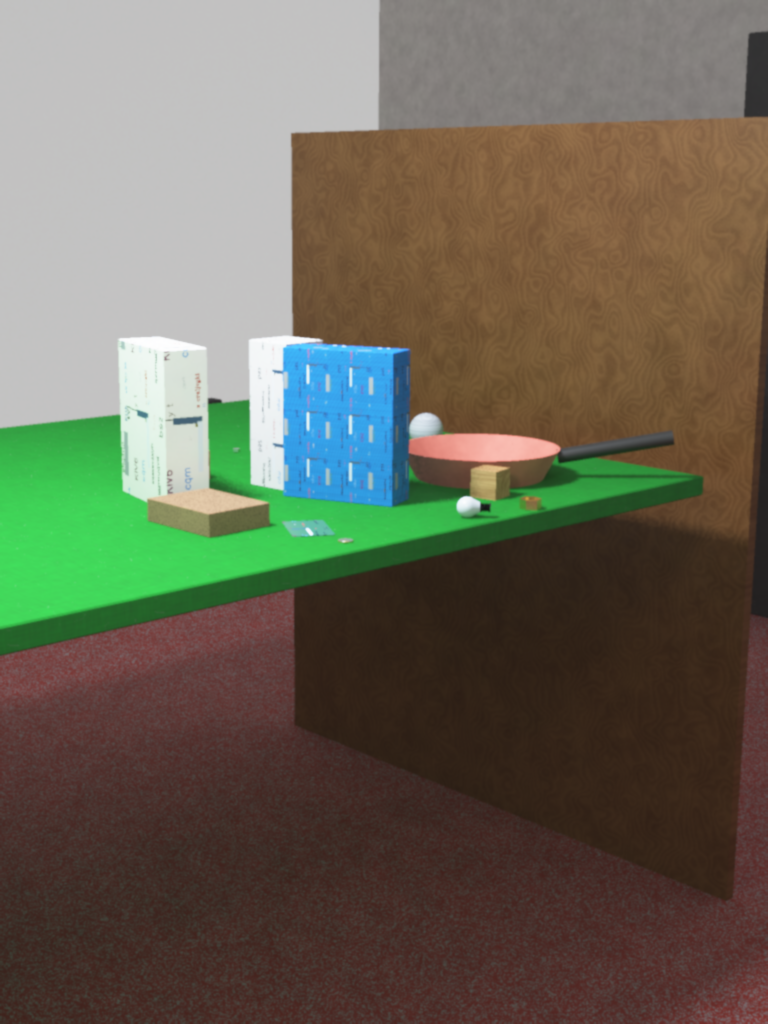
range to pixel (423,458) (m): 2.14
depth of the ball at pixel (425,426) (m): 2.44
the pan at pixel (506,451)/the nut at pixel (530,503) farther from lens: pan
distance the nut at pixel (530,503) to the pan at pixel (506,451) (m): 0.33
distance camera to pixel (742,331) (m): 2.29
